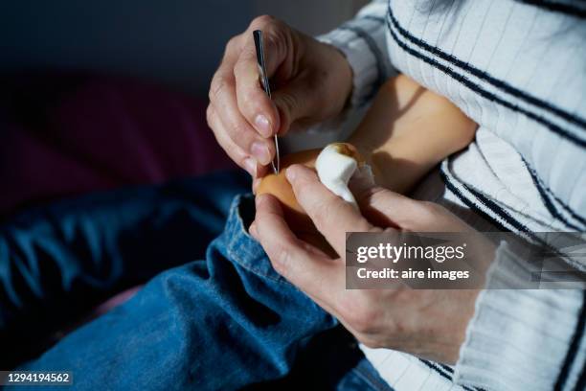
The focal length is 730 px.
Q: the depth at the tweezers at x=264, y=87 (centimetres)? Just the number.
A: 46.1
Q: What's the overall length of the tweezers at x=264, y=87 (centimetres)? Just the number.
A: 9.0
